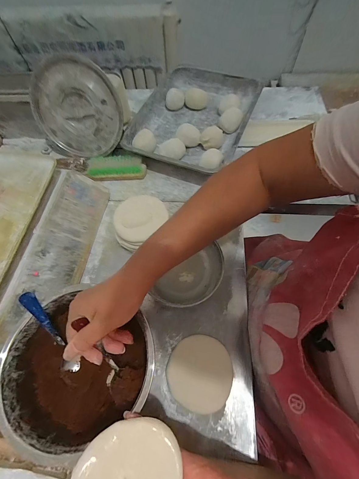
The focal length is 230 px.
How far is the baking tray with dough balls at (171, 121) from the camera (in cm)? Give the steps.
Opposite edges: (120, 145), (262, 83)
True size ≈ 39.1 cm
Size in the image = √((262 − 120)² + (145 − 83)²) = 155 px
Distance from the camera = focal length × true size ÷ size in the image = 230 × 39.1 ÷ 155 = 58.0 cm
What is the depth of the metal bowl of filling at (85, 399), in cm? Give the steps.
Opposite edges: (72, 289), (72, 468)
True size ≈ 25.8 cm
Size in the image = 468 − 289 = 179 px
Distance from the camera = focal length × true size ÷ size in the image = 230 × 25.8 ÷ 179 = 33.2 cm
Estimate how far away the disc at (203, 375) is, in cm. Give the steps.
Opposite edges: (199, 334), (199, 414)
True size ≈ 12.9 cm
Size in the image = 414 − 334 = 80 px
Distance from the camera = focal length × true size ÷ size in the image = 230 × 12.9 ÷ 80 = 37.1 cm
